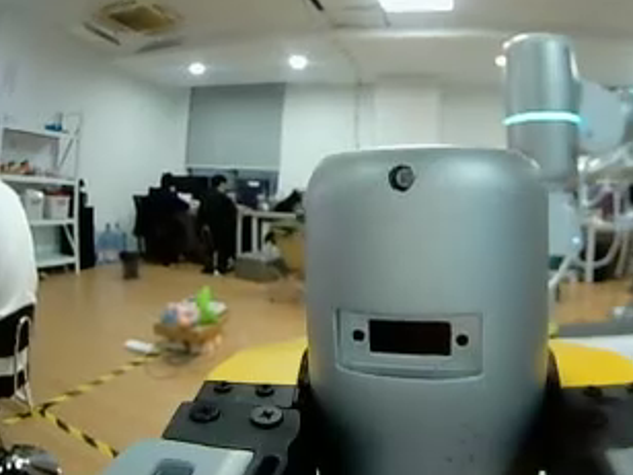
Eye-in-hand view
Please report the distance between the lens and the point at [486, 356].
Roughly 0.2 ft.
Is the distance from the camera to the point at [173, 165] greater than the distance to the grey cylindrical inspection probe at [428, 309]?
Yes.
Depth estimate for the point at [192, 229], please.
Roughly 17.9 ft.
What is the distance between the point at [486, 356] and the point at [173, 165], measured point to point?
Roughly 21.8 ft.
